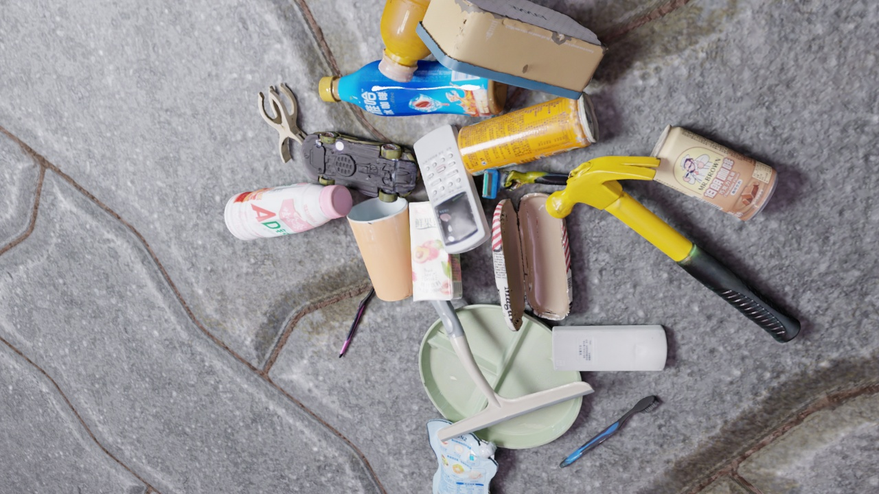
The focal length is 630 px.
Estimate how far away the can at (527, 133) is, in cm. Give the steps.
Opposite edges: (459, 152), (596, 116)
Real size ≈ 15.4 cm
Size in the image = √((596 - 459)² + (152 - 116)²) = 142 px
Depth = focal length × real size / size in the image = 630 × 15.4 / 142 = 68.3 cm
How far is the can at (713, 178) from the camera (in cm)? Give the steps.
Opposite edges: (654, 145), (769, 198)
Real size ≈ 12.8 cm
Size in the image = √((769 - 654)² + (198 - 145)²) = 127 px
Depth = focal length × real size / size in the image = 630 × 12.8 / 127 = 63.5 cm
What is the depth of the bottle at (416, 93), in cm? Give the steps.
Opposite edges: (318, 87), (507, 87)
Real size ≈ 21.4 cm
Size in the image = 507 - 318 = 189 px
Depth = focal length × real size / size in the image = 630 × 21.4 / 189 = 71.3 cm
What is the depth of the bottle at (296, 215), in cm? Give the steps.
Opposite edges: (224, 218), (352, 201)
Real size ≈ 17.0 cm
Size in the image = √((352 - 224)² + (218 - 201)²) = 129 px
Depth = focal length × real size / size in the image = 630 × 17.0 / 129 = 83.0 cm
